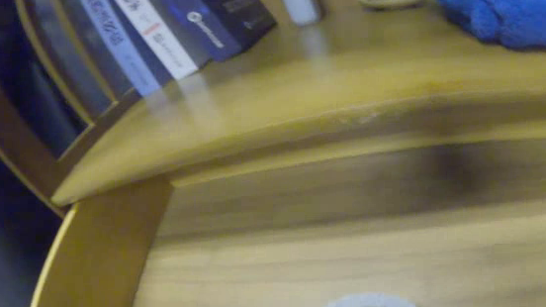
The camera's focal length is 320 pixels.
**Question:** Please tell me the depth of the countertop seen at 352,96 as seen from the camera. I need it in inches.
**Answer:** 6.5

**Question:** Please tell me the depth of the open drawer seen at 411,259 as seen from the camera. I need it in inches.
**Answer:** 7.6

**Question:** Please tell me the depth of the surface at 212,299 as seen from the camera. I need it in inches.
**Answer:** 9.2

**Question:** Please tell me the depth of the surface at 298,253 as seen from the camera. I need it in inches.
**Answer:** 9.4

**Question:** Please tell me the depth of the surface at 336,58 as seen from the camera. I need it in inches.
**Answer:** 8.9

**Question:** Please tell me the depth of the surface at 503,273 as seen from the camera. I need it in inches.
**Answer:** 6.0

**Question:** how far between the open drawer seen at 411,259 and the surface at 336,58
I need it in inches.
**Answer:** 6.8

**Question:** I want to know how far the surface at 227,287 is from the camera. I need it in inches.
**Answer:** 9.4

